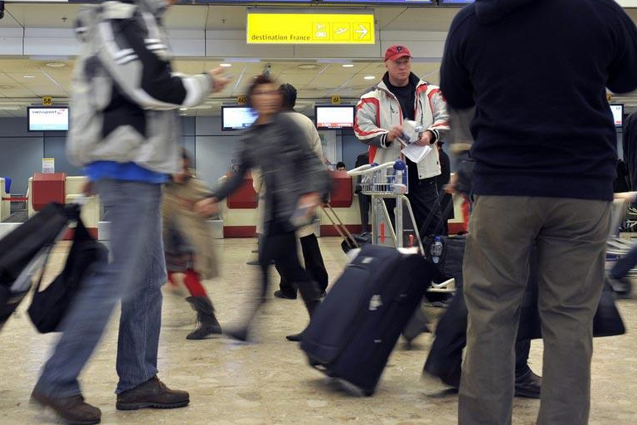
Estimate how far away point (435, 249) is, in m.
4.949
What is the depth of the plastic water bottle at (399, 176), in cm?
435.2
